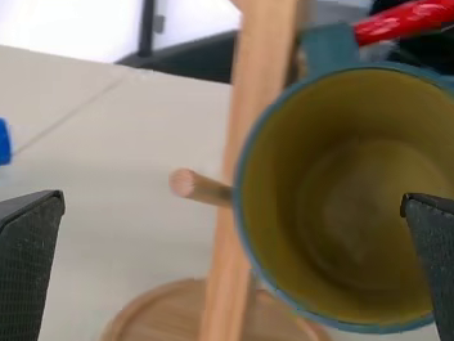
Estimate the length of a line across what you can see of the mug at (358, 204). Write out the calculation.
Actual span: about 7.8 cm
Opposite edges: (298, 311), (432, 76)
Span in the image = sqrt((432 - 298)^2 + (311 - 76)^2) = 271 px
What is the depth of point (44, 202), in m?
0.09
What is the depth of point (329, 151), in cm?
18.5
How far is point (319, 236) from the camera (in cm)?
18.5
